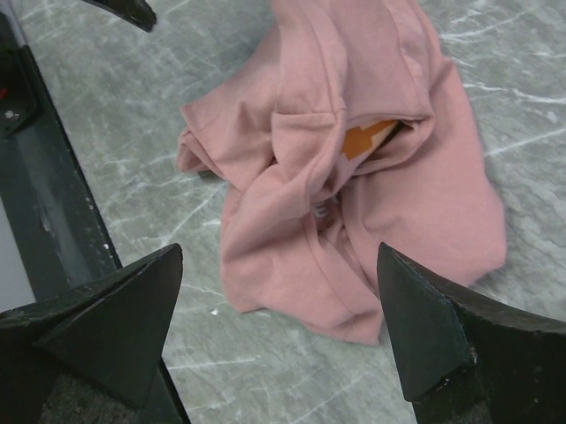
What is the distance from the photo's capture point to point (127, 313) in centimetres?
10.1

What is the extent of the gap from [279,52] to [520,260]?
223 millimetres

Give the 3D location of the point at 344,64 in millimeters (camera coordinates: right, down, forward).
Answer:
(33, -87, 208)

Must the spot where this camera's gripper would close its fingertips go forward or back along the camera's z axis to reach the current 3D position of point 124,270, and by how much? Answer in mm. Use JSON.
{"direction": "back", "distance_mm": 38}

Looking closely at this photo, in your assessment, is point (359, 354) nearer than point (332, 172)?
No

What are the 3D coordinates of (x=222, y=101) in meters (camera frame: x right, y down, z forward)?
(-0.057, -0.093, 0.295)

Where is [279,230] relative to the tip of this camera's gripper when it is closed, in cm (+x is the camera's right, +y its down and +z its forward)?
(-0.2, -0.4, 8.8)

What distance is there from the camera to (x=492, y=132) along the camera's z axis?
10.32 inches

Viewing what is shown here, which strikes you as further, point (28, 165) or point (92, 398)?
point (28, 165)

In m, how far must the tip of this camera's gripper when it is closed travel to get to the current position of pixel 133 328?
0.064

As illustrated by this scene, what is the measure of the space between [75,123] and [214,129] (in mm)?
234

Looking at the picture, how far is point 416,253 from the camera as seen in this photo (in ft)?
0.771

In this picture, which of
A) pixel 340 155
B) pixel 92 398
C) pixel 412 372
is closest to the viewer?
pixel 92 398

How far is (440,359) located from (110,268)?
36.4 cm

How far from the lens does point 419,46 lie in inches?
9.80

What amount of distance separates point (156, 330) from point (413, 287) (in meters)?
0.087

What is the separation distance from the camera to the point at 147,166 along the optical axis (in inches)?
14.61

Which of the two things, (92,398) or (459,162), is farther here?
(459,162)

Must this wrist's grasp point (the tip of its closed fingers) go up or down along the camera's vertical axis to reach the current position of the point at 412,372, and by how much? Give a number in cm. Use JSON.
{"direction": "down", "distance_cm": 3.1}

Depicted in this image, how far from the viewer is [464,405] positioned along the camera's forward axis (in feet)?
0.244

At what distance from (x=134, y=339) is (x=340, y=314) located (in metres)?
0.154

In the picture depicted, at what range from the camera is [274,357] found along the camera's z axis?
29.5 cm

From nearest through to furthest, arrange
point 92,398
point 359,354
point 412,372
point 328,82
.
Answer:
point 92,398
point 412,372
point 328,82
point 359,354

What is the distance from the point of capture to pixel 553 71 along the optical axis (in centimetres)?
25.4

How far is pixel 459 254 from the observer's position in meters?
0.227

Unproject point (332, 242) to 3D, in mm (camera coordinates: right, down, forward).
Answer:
(30, 22, 240)

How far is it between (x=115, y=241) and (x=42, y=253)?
0.345 feet
